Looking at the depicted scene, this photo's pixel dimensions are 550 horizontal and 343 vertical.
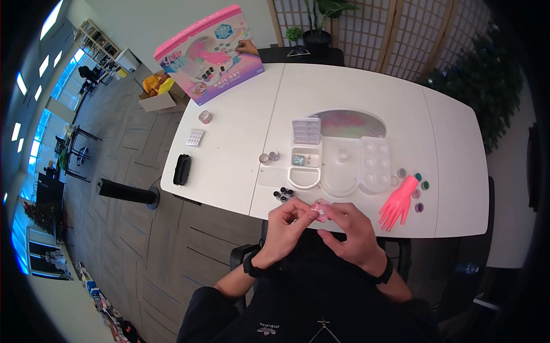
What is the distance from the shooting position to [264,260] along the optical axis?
0.994ft

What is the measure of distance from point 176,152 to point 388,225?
2.536ft

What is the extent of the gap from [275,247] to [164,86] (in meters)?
1.831

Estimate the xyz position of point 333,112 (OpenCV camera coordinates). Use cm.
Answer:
(14.0, -12.6, 37.4)

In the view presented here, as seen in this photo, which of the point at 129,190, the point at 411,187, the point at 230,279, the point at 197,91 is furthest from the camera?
the point at 129,190

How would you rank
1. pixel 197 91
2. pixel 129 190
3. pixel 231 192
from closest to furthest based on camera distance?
1. pixel 231 192
2. pixel 197 91
3. pixel 129 190

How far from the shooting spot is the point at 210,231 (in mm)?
1306

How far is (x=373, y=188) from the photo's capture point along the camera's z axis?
0.414 metres

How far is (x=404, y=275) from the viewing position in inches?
14.47

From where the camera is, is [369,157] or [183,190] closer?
[369,157]

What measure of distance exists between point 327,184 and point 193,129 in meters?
0.523

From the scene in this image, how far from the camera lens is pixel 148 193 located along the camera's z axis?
159.7 centimetres

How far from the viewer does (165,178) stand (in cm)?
60.9

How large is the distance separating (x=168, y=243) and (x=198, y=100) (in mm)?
1420

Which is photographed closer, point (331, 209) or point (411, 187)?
point (331, 209)

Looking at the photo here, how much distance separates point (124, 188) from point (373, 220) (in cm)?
272.4

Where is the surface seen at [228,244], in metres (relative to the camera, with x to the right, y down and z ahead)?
(-0.344, 0.600, 1.255)

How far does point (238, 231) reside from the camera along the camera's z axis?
4.155 ft

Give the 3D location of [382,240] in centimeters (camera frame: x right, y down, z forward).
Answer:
(45.2, 29.9, 57.1)

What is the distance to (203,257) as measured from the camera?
1228 mm

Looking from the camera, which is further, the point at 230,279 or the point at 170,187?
the point at 170,187

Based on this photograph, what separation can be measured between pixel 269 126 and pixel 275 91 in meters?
0.147

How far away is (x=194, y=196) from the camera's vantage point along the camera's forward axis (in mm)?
558
